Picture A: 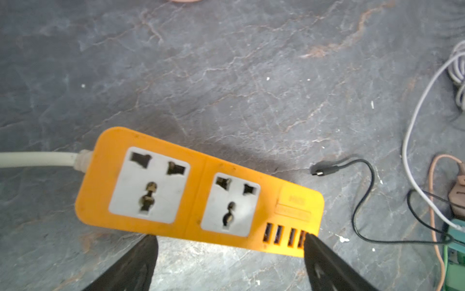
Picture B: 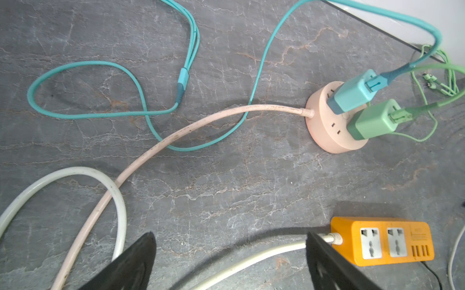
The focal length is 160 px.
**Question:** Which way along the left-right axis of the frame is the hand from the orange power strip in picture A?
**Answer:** right

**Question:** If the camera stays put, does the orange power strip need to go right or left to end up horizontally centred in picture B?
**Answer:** left

